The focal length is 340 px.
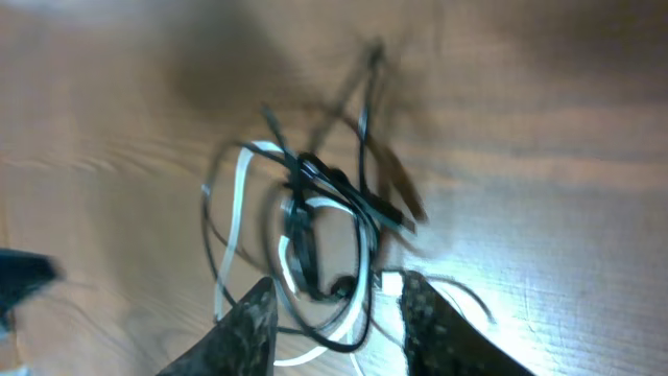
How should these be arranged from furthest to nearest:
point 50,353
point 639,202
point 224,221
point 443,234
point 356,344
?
point 50,353 > point 224,221 > point 356,344 > point 443,234 > point 639,202

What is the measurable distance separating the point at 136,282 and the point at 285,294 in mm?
263

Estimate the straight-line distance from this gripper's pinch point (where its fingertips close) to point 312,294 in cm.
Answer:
19.9

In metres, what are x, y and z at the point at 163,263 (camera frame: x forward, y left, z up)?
(0.407, 0.202, -0.093)

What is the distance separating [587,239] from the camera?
180mm

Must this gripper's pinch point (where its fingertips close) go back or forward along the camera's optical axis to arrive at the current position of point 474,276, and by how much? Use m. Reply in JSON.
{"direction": "forward", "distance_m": 0.118}

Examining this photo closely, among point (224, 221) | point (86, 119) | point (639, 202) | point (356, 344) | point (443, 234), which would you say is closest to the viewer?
point (639, 202)

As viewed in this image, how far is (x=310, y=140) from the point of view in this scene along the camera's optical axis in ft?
0.893

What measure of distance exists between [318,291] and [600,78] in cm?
23.3

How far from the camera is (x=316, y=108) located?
0.873 ft

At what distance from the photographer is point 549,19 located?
0.180 m

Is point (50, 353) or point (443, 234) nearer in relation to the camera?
point (443, 234)

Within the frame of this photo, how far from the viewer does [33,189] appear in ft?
2.036

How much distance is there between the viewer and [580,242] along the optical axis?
7.14 inches

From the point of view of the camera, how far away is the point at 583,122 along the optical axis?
0.176 metres

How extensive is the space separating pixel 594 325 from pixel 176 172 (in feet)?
1.241

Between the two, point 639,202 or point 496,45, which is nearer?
point 639,202

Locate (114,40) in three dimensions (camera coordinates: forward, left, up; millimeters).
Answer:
(421, 272, 184)

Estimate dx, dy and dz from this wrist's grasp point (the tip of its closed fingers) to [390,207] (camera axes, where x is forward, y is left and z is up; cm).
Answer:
(14.5, -4.2, 2.0)

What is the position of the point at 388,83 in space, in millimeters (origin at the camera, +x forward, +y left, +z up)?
(233, -40, 71)

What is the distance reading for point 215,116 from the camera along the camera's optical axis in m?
0.331

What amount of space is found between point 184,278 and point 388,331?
0.822ft

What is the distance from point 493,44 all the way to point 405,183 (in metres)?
0.099

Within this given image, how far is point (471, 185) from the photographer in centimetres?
21.0

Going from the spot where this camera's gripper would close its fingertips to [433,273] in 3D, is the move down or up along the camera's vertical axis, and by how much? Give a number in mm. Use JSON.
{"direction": "down", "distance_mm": 23}

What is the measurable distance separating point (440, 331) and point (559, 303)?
16.3 cm

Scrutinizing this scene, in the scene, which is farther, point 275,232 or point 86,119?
point 86,119
